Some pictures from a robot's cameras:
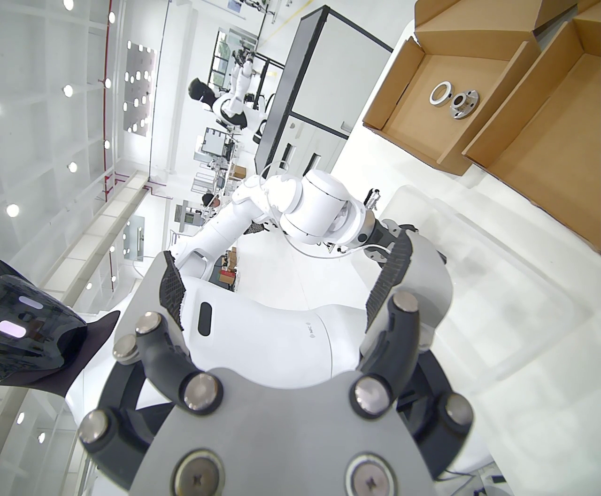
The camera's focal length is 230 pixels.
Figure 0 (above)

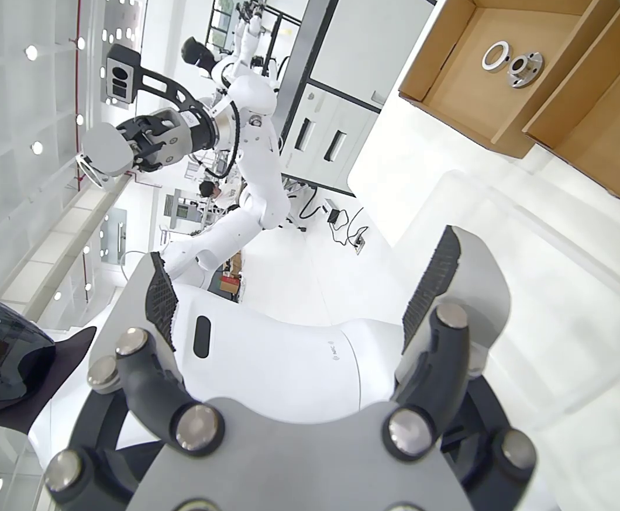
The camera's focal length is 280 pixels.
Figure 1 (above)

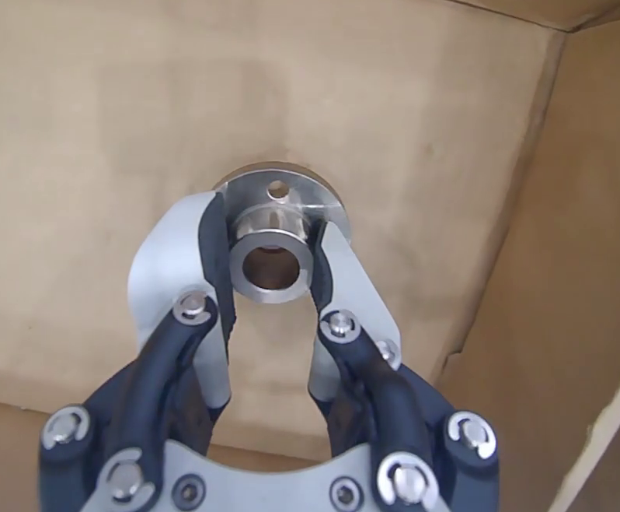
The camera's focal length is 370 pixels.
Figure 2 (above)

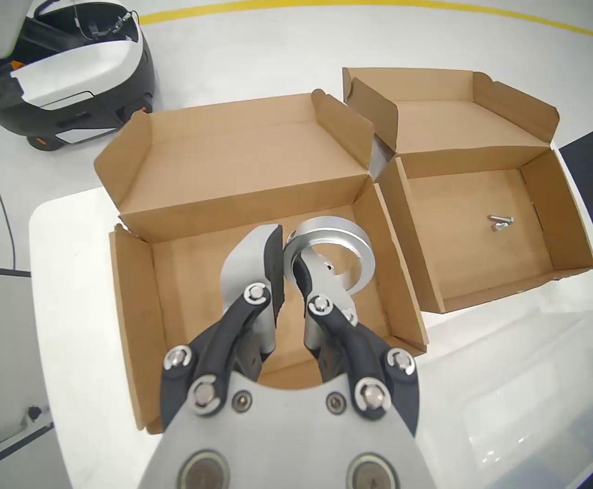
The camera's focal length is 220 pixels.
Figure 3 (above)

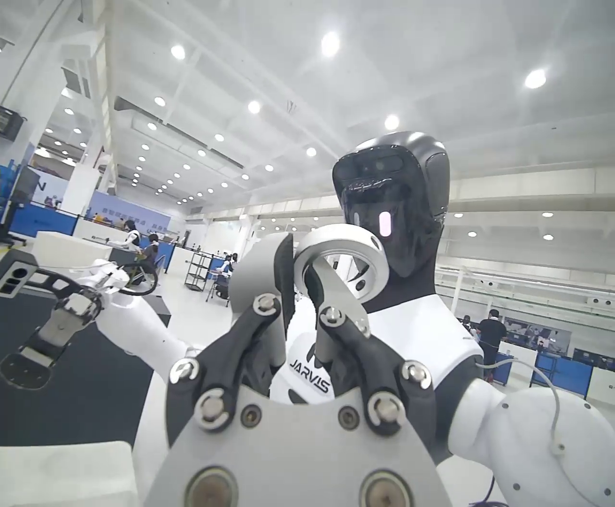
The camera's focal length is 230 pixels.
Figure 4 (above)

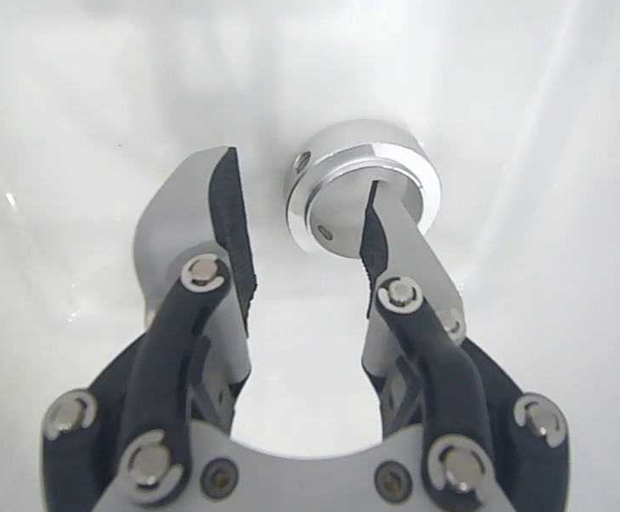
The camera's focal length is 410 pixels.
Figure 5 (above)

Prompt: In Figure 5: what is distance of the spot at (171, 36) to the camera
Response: Approx. 10 cm

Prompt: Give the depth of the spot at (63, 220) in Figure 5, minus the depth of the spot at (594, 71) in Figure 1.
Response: -15 cm

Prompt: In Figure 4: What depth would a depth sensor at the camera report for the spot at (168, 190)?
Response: Approx. 725 cm

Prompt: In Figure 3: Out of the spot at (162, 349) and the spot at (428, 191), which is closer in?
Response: The spot at (162, 349)

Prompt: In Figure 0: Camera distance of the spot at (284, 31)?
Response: Approx. 346 cm

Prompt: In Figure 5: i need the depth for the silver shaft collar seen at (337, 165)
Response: Approx. 12 cm

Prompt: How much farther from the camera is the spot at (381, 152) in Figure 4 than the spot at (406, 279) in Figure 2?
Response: 15 cm

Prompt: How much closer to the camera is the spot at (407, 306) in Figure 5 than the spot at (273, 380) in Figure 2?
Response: 8 cm

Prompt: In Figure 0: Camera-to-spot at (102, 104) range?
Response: Approx. 391 cm

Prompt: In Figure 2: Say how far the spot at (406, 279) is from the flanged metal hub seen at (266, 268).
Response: Approx. 6 cm

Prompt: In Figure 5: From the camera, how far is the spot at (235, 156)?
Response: Approx. 12 cm

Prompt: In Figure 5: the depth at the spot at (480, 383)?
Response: Approx. 8 cm

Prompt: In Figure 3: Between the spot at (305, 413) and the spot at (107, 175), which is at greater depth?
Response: The spot at (107, 175)

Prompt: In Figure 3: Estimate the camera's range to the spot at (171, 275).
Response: Approx. 29 cm

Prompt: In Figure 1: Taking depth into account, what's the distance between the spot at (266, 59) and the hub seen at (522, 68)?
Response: Approx. 351 cm

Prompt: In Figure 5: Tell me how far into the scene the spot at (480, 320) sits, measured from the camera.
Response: Approx. 20 cm

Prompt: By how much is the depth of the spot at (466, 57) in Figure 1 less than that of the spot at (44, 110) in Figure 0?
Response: 234 cm

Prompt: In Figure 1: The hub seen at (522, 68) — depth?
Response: Approx. 39 cm

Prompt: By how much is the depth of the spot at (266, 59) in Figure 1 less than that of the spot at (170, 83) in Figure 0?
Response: 88 cm

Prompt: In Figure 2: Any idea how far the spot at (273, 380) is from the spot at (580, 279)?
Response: Approx. 12 cm

